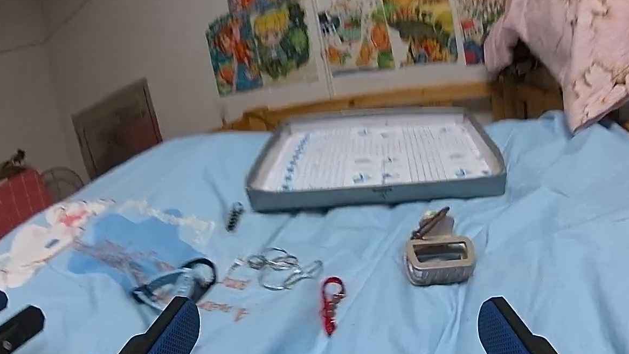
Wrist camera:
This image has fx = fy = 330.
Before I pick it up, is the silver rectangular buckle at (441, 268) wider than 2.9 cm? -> yep
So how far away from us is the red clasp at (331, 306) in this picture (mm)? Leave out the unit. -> 268
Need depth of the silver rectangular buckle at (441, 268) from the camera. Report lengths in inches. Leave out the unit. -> 10.5
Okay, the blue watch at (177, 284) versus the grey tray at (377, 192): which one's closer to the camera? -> blue watch
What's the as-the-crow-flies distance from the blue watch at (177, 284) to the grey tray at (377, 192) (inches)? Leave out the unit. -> 10.0
